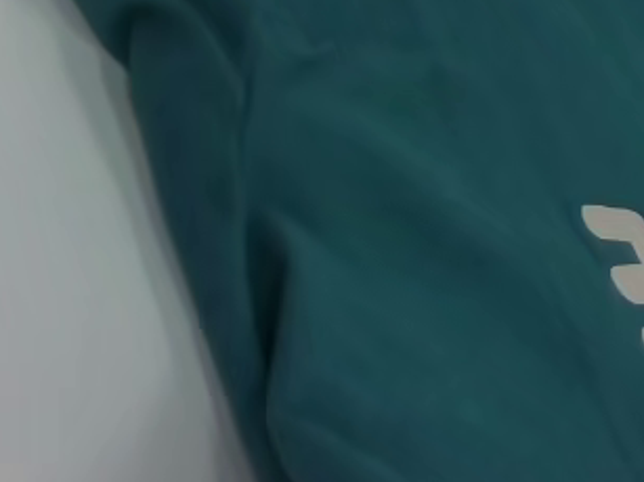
Report the depth difference of point 357,296 with respect to point 61,415. (Unit: inches) Answer: That's about 2.0 inches.
From this vantage point, how far off is point 223,395, in inches? Answer: It's 10.6 inches away.
Which is nearest the camera out of point 200,141 and point 588,28? Answer: Point 200,141 is nearer the lens.
